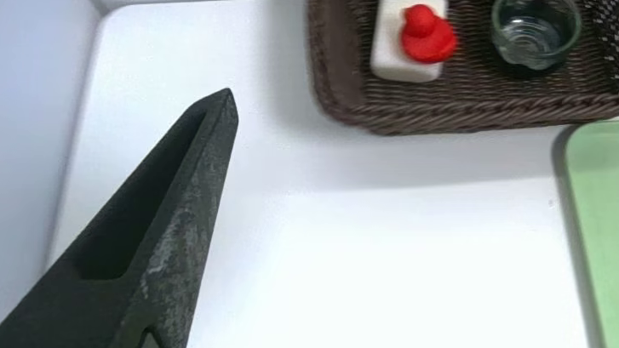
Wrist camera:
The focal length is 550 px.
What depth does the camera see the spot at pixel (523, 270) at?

I'd say 0.421 m.

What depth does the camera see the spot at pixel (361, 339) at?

I'd say 0.422 m.

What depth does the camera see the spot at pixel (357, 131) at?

I'd say 0.489 m.

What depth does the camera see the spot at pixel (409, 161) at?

I'd say 0.472 m.

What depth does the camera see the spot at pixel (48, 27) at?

I'd say 0.485 m.

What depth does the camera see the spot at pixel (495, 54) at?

I'd say 0.486 m.

